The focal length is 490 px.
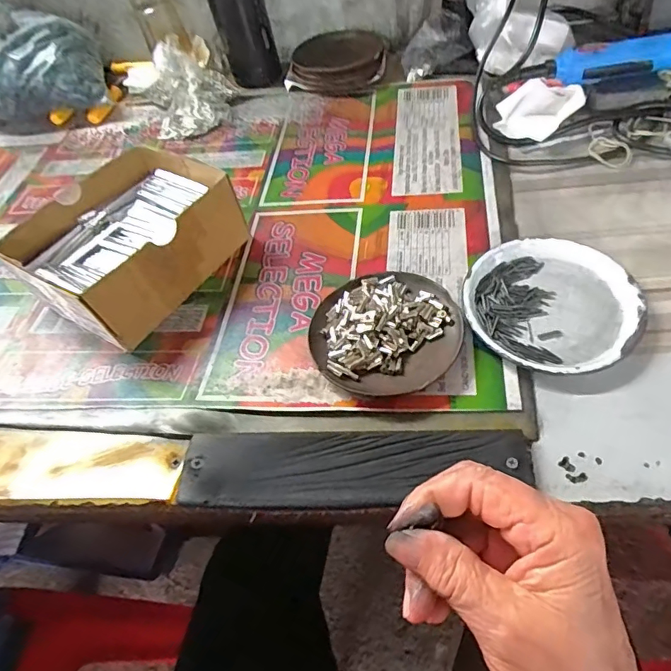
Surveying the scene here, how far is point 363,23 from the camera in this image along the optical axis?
2.125 ft

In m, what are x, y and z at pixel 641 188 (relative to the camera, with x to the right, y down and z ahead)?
(0.297, -0.142, 0.443)

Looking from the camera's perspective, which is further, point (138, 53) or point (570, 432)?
point (138, 53)

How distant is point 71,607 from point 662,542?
88.9cm

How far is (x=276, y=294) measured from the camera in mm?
434

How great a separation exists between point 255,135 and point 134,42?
272 millimetres

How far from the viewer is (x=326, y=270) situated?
17.44 inches

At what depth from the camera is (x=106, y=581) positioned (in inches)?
36.46

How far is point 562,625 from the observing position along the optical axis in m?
0.164

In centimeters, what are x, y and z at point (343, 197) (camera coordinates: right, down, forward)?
(1.0, -14.0, 50.0)

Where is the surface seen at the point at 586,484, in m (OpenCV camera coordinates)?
(0.160, 0.095, 0.292)

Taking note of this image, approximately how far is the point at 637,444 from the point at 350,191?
0.349 m

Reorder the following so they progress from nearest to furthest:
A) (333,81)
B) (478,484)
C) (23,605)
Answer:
(478,484), (23,605), (333,81)

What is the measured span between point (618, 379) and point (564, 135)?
0.295 m

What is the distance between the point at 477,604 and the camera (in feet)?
0.576

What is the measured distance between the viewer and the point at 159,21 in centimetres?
64.9

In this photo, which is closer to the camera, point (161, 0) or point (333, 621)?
point (161, 0)

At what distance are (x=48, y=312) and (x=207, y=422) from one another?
0.212m

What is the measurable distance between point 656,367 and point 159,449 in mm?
361

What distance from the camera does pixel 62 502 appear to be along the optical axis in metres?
0.351

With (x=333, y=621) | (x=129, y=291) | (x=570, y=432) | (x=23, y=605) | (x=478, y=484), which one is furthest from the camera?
(x=333, y=621)

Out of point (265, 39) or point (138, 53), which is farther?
point (138, 53)

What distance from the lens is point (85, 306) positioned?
1.230ft
